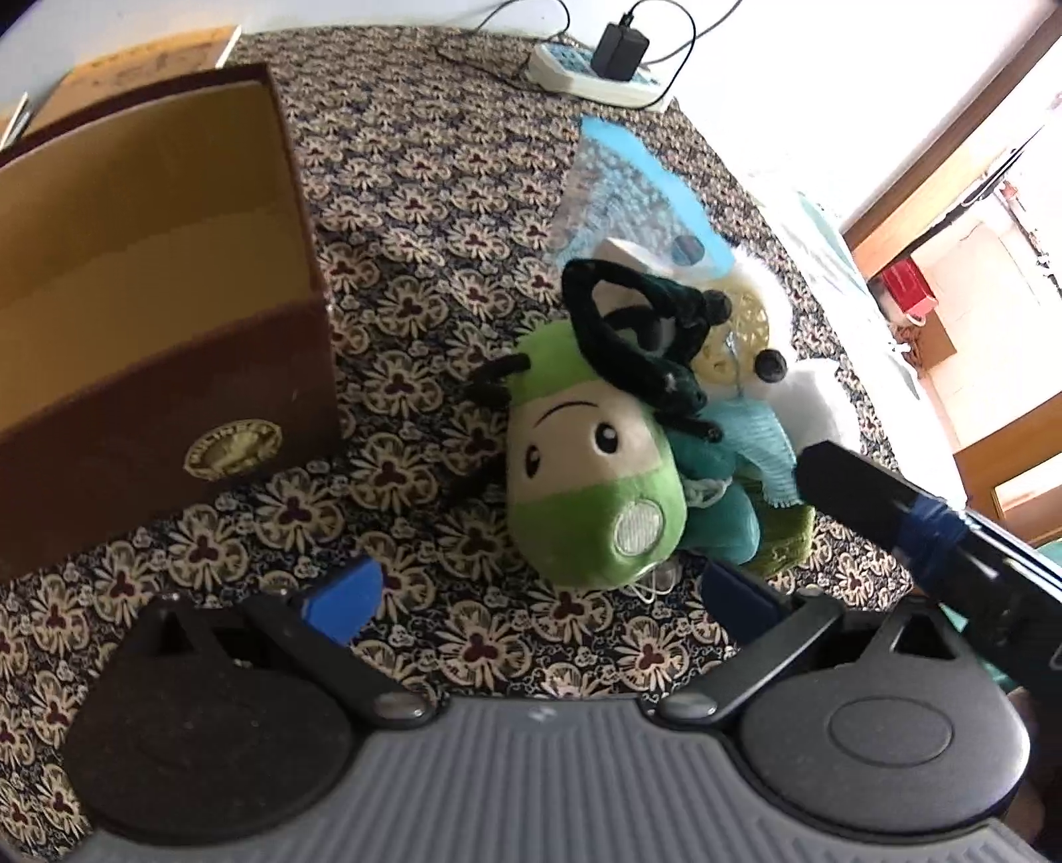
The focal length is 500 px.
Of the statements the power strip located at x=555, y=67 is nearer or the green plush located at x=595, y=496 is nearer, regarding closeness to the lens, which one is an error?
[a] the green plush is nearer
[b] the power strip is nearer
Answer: [b]
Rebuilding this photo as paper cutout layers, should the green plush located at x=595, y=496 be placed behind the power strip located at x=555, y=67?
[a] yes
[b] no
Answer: [b]
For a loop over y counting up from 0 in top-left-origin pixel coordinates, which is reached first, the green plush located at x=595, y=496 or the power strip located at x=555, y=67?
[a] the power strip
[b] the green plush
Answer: [a]
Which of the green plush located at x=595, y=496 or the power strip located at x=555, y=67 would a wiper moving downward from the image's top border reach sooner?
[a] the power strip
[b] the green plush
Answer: [a]
